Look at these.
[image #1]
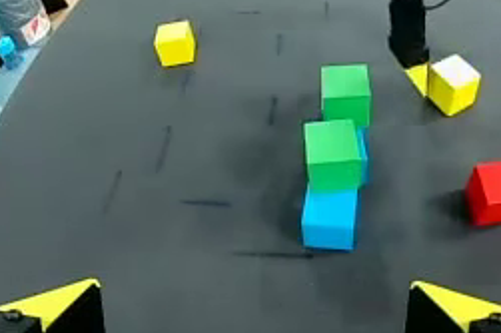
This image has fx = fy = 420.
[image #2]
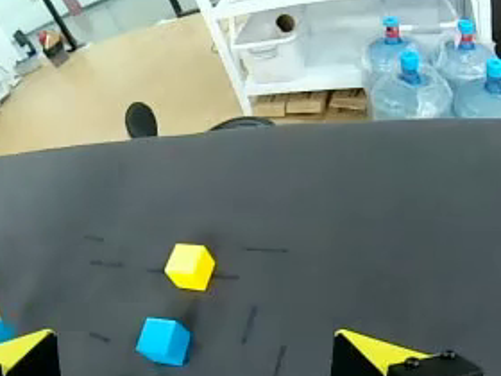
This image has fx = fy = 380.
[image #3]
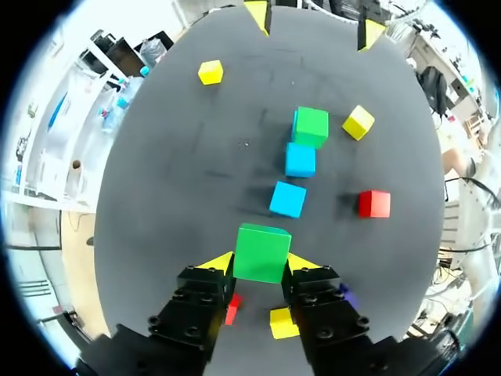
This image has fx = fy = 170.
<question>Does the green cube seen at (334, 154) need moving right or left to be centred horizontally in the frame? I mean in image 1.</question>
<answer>left</answer>
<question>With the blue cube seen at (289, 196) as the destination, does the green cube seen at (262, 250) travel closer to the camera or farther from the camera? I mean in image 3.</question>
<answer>farther</answer>
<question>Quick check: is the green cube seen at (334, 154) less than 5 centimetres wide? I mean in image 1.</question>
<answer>yes</answer>
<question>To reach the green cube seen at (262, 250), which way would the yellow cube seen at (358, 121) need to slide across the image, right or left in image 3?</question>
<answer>left</answer>
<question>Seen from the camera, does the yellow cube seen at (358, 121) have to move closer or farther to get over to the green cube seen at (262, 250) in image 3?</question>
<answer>closer</answer>
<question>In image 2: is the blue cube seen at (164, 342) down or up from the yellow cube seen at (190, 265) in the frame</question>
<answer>down</answer>
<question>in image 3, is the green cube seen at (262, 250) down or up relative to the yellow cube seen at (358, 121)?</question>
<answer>down</answer>
